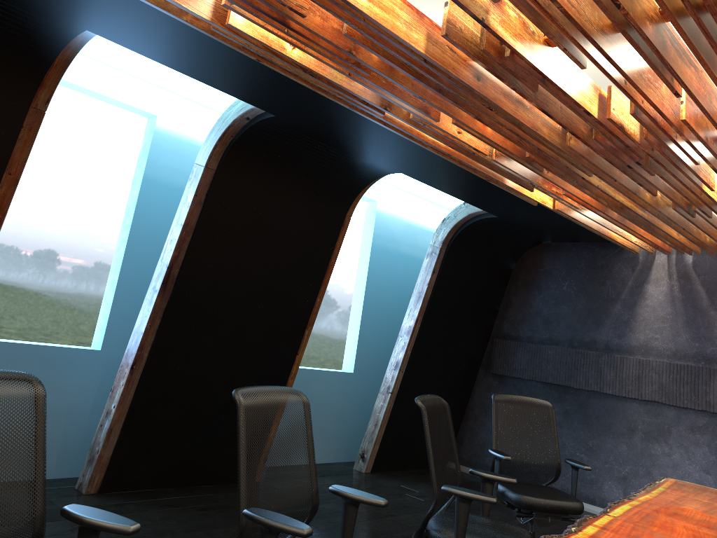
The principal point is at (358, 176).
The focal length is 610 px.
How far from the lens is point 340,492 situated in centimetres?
286

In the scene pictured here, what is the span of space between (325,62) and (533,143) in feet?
5.32

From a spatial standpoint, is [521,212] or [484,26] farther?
[521,212]

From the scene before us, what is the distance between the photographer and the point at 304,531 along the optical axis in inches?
87.9

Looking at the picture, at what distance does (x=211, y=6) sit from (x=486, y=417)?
6.81m

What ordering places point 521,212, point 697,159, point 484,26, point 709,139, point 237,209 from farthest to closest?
point 521,212, point 237,209, point 697,159, point 709,139, point 484,26

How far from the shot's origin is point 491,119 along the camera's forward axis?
381 centimetres

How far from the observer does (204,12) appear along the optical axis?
9.95 ft

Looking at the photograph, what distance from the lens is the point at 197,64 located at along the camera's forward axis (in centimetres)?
395

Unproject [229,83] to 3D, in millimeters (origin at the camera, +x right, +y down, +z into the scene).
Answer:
(-881, -635, 4189)

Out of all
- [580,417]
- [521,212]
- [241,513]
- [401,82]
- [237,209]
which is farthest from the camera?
[580,417]

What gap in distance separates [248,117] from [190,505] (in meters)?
3.15

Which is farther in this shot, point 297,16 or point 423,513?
point 423,513

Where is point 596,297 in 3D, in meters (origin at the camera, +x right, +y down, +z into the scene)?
(2.91, 1.47, 7.51)

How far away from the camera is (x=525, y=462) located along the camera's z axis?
16.3 ft

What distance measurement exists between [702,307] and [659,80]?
4442 millimetres

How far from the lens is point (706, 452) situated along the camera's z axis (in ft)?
20.7

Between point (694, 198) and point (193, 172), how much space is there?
404 centimetres

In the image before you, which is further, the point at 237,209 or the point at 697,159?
the point at 237,209

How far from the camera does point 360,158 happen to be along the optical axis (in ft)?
18.0

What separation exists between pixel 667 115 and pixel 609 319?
15.1 feet

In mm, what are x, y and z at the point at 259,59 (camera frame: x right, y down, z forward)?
(-556, -656, 3445)

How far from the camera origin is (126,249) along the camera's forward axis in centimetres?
569
